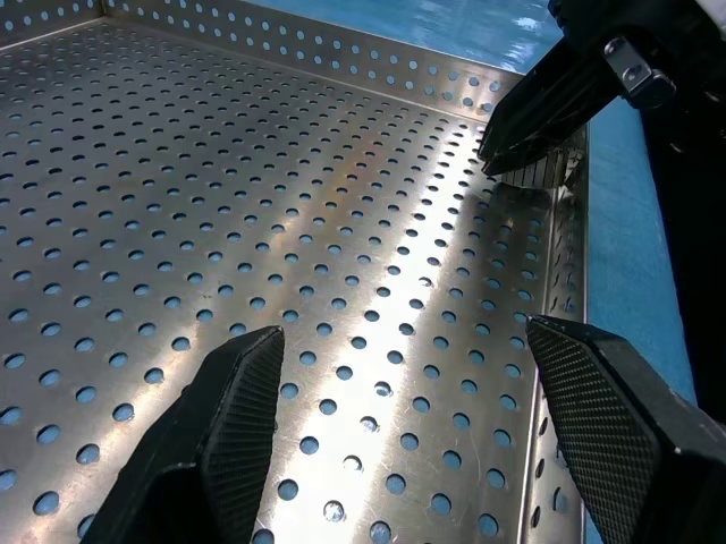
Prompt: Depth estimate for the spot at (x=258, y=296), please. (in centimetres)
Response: 19.7 centimetres.

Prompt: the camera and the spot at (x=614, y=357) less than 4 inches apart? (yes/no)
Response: Yes.

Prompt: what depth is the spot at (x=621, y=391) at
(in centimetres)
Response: 6.9 centimetres.

